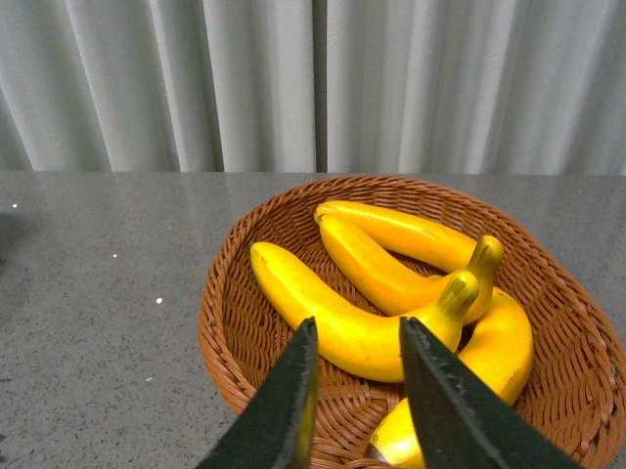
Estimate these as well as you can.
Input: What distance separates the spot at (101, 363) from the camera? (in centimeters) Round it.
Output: 30 cm
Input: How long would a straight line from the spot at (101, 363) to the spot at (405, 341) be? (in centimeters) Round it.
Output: 29 cm
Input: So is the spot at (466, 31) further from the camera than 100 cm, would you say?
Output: No
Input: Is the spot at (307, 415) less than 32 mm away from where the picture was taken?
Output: No
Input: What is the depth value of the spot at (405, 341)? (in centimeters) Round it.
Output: 10 cm
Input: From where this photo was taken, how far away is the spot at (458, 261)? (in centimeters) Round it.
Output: 34 cm
